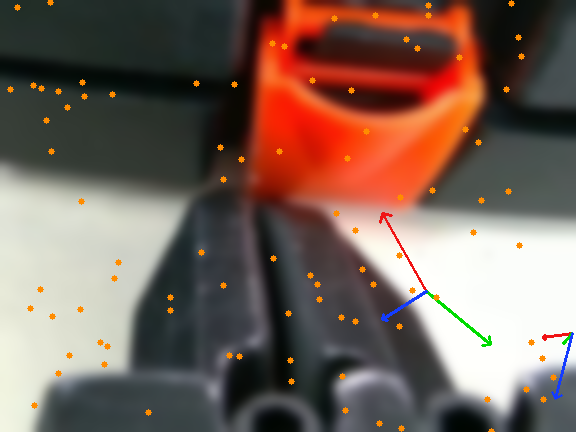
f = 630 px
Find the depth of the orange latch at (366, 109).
77 millimetres.
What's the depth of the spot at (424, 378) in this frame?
65 millimetres.
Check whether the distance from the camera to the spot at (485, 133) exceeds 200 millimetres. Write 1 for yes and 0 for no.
0
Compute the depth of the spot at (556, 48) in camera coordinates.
70 millimetres.
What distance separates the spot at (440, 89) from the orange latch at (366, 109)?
9 millimetres.
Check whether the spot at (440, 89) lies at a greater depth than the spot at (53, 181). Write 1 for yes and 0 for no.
0
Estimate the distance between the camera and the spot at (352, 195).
85 millimetres.
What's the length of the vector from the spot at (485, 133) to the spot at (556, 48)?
14 millimetres.
